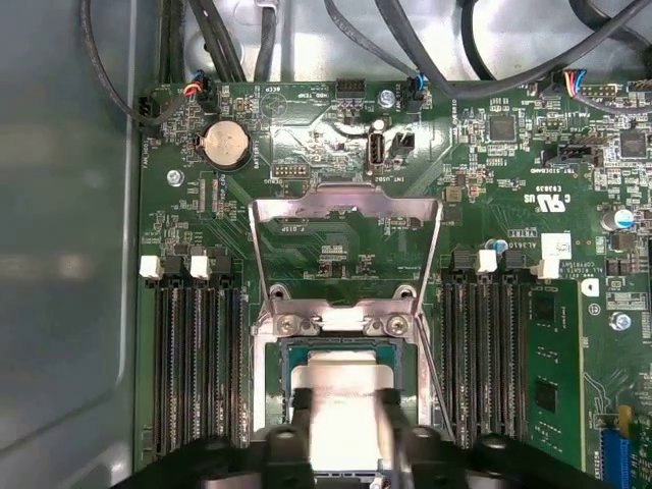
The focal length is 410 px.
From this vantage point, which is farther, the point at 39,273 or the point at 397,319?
the point at 397,319

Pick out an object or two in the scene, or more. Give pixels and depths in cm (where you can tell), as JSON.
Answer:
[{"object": "thin locking lever", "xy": [435, 383], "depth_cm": 17.1}, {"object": "cpu cover", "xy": [347, 204]}]

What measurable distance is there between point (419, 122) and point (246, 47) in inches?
3.75

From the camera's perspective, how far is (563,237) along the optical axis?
0.176 m

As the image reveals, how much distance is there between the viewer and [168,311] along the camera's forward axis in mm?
173

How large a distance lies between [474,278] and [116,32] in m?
0.181

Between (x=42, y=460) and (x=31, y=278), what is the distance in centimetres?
5.7

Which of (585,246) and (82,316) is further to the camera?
(585,246)

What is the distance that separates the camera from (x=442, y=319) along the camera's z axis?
174 mm

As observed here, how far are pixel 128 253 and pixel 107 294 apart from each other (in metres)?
0.021

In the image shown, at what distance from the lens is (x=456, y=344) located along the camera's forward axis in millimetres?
172

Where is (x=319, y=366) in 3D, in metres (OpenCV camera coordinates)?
(-0.002, 0.048, 0.167)

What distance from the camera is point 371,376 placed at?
0.540 feet

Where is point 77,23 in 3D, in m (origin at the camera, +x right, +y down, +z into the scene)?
(-0.086, -0.079, 0.140)

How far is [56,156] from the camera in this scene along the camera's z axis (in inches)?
5.09

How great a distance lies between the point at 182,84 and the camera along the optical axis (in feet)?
0.603

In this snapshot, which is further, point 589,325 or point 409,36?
point 589,325

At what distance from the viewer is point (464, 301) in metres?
0.173
